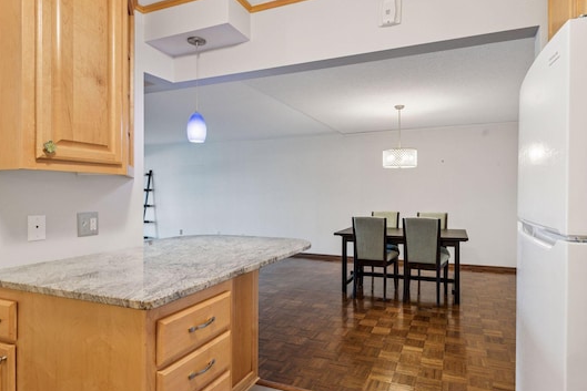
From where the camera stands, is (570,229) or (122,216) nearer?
(570,229)

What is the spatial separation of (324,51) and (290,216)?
464 cm

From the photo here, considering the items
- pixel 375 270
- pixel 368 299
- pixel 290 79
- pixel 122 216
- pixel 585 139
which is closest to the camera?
pixel 585 139

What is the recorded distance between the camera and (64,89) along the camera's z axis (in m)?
1.28

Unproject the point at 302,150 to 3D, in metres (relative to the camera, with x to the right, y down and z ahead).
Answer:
(0.17, -0.81, 6.17)

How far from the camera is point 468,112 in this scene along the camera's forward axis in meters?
4.21

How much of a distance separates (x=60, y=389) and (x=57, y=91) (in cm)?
99

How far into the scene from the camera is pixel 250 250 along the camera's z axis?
1670mm

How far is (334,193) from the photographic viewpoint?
5935 millimetres

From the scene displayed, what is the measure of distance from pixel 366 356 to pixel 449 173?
3.63 metres

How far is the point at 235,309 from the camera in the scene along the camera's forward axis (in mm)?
1795

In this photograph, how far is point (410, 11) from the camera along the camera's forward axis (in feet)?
5.28

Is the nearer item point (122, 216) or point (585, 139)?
point (585, 139)

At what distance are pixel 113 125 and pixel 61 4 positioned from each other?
0.44 m

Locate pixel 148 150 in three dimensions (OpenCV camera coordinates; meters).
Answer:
(-3.13, -0.98, 7.72)

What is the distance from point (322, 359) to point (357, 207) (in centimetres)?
365

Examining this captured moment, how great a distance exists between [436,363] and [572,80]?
2018mm

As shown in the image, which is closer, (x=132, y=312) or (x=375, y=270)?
(x=132, y=312)

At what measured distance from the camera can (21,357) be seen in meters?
1.20

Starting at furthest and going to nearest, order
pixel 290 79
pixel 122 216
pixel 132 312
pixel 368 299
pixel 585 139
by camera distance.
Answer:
1. pixel 368 299
2. pixel 290 79
3. pixel 122 216
4. pixel 132 312
5. pixel 585 139

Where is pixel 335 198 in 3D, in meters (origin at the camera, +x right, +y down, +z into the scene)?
(0.74, 0.06, 5.92)

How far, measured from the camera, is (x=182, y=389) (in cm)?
109

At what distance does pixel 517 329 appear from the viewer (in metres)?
1.28
